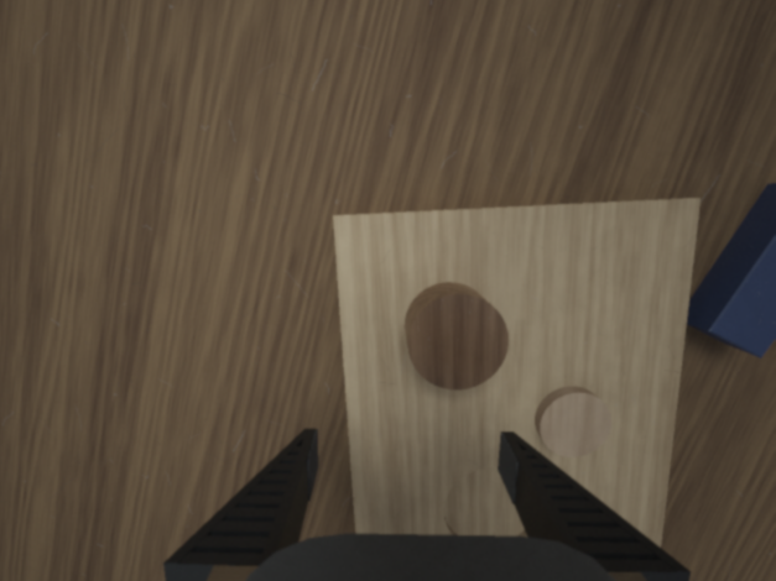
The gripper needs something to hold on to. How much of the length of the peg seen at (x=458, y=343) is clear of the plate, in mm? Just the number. 26
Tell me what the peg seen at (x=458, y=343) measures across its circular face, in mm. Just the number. 41
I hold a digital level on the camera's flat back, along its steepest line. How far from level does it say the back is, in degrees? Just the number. 12
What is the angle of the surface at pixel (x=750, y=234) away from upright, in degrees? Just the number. 0
